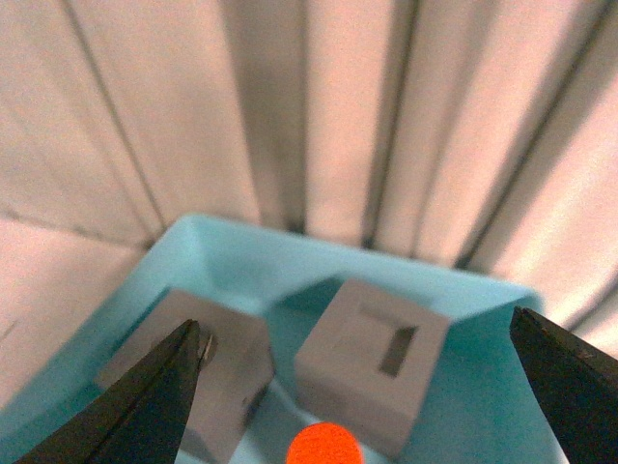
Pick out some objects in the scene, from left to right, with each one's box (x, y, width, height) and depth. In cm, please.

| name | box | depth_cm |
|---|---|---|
| gray cube | [97, 290, 177, 174] | 26.5 |
| gray cube | [295, 279, 154, 179] | 26.9 |

